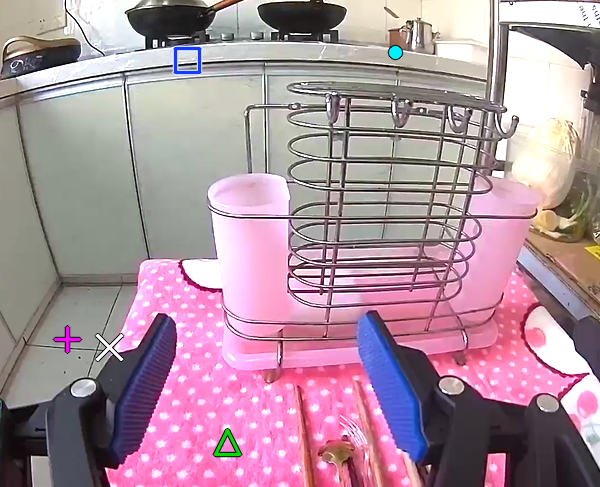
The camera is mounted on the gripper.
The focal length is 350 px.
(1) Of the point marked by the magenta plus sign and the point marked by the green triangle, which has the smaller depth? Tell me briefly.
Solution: The point marked by the green triangle is nearer the lens.
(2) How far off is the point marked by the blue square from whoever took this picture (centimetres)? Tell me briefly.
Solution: Roughly 80.7 cm.
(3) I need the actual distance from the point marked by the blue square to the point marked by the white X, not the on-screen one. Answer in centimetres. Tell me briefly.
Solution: It comes to 84.5 cm.
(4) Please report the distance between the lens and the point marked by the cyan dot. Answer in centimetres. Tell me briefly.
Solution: It's about 88.5 cm away.
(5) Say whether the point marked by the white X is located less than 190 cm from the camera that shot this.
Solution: yes
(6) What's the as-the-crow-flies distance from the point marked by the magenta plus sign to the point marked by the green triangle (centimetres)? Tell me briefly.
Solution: Best guess: 93.2 cm.
